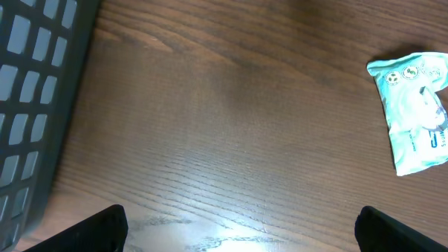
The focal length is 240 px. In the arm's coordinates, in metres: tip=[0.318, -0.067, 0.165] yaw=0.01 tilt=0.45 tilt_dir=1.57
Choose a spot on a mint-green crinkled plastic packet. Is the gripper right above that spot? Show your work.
Mint-green crinkled plastic packet: pixel (428, 141)
Where the gripper would land: (237, 163)
Error right in the image ~ 0.207 m
Error up in the image ~ 0.026 m
Image right, in the arm's axes = (cos(yaw), sin(yaw)) = (cos(0.01), sin(0.01)) = (1.000, 0.010)
Image up, in the arm's axes = (-sin(yaw), cos(yaw)) = (-0.010, 1.000)
Move = error right * image right + error up * image up = 0.207 * (1.000, 0.010) + 0.026 * (-0.010, 1.000) = (0.207, 0.028) m
New position = tip + move = (0.318, -0.067) + (0.207, 0.028) = (0.525, -0.039) m
Length of the move = sqrt(0.207**2 + 0.028**2) = 0.209 m
Lined up (within 0.02 m)? 0.209 >= 0.02, so no
